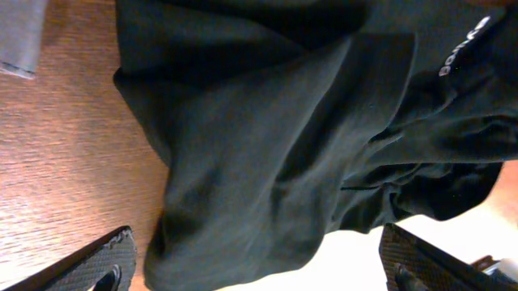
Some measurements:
The distance between the lens and the large plain black fabric garment near (324, 110) is 18.4 cm.
The alignment correction needed for the large plain black fabric garment near (324, 110) in the gripper's own frame is 4.6 cm right and 1.4 cm up.
